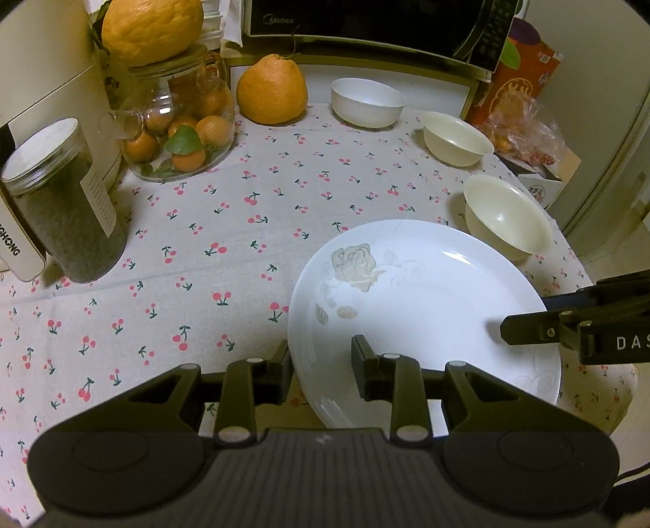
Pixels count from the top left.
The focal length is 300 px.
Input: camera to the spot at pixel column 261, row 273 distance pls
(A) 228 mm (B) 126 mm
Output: (A)
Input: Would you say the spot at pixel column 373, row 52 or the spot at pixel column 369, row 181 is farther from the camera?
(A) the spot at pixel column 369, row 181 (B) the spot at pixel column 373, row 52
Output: (B)
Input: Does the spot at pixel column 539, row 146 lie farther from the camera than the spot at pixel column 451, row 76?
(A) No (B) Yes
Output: (B)
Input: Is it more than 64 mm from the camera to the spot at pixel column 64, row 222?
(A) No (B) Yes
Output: (B)
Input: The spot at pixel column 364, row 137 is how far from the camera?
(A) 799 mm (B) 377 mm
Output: (B)
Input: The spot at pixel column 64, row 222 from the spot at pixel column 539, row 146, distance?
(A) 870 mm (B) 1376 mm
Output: (A)
